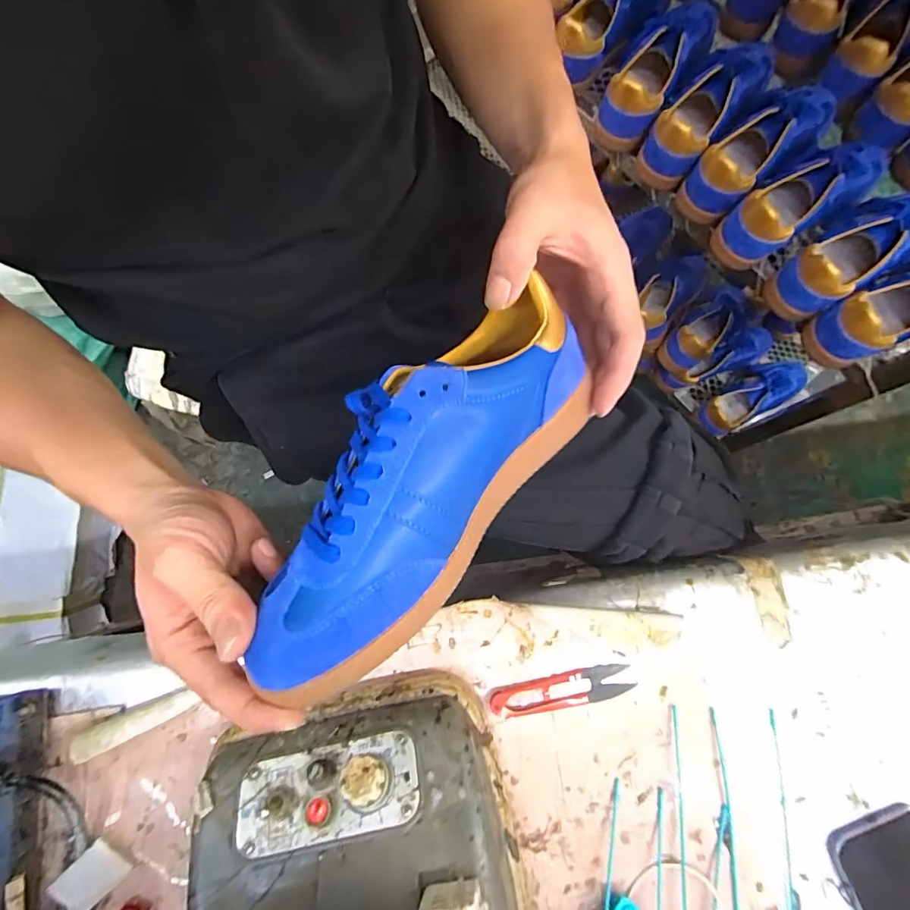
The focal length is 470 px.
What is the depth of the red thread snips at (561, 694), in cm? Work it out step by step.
Edge pixels: (490, 711), (635, 682)
Real size: about 10.6 cm
Size in the image = sqrt((635 - 490)^2 + (711 - 682)^2) = 148 px
Distance from the camera = focal length * real size / size in the image = 470 * 10.6 / 148 = 33.7 cm
